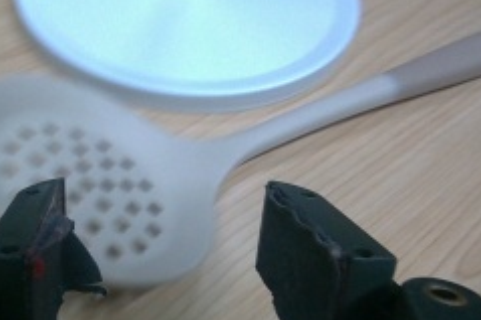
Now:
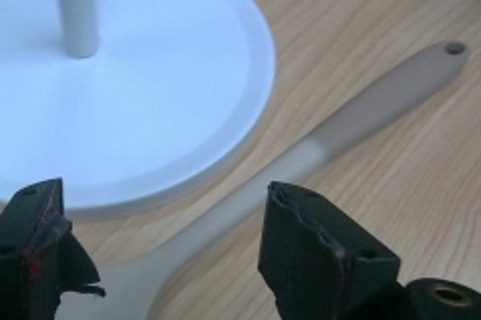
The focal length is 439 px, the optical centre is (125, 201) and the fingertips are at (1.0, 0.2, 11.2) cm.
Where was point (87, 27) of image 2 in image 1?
out of view
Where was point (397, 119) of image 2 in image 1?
[464, 83]
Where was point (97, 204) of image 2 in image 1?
[182, 93]
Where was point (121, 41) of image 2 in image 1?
out of view
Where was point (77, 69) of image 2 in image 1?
out of view
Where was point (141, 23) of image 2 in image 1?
out of view
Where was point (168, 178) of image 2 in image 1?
[250, 85]
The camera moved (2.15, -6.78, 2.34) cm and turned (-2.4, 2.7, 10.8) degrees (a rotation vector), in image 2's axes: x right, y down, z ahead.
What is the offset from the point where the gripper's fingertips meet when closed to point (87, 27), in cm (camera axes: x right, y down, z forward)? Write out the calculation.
Match in image 1: out of view, so can't triangulate
Estimated depth ≈ 23.0 cm
Right of the camera = (x − centre x) × depth ÷ focal length = (87 − 125) × 23.0 ÷ 439 = -2.0 cm
Down from the camera = (y − centre y) × depth ÷ focal length = (27 − 201) × 23.0 ÷ 439 = -9.1 cm
Offset = (right, down, depth) − fingertips = (-2.0, -9.1, 23.0) − (1.0, 0.2, 11.2) = (-3.0, -9.3, 11.8) cm
If I closed now, would that point be between the fingertips? no
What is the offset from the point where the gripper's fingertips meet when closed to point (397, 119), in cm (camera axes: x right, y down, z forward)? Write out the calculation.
Match in image 1: (464, 83)
Lens distortion: small
With the camera's turn undone = (464, 83) rotated by (2.4, -2.7, -10.8) degrees = (408, 9)
Disparity in y = 9 − 119 = -110 px
Pixels from centre = 9 − 201 = -192 px
Depth = (focal length × move down − pixels from centre × move ahead) ÷ disparity = (439 × (-6.78) − (-192) × 2.34) ÷ (-110) = (-2976.42 − (-449.28)) ÷ (-110) = -2527.14 ÷ (-110) = 23.0 cm
Right of the camera = (x − centre x) × depth ÷ focal length = (397 − 125) × 23.0 ÷ 439 = 14.3 cm
Down from the camera = (y − centre y) × depth ÷ focal length = (119 − 201) × 23.0 ÷ 439 = -4.3 cm
Offset = (right, down, depth) − fingertips = (14.3, -4.3, 23.0) − (1.0, 0.2, 11.2) = (13.3, -4.5, 11.8) cm
If I closed now, would that point be between the fingertips? no
